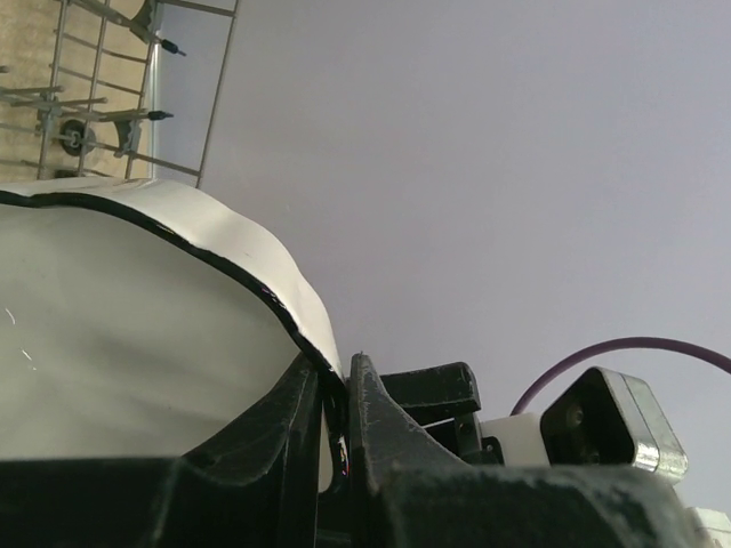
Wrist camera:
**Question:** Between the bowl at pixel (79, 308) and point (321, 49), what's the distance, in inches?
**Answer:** 19.0

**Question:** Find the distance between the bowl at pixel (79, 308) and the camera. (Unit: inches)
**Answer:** 7.0

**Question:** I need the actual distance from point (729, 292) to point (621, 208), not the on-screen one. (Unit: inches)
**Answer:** 5.6

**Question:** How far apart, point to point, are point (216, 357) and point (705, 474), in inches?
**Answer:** 24.9

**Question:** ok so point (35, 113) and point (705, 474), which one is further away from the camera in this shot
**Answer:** point (705, 474)

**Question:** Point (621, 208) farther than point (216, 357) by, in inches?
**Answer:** 13.7

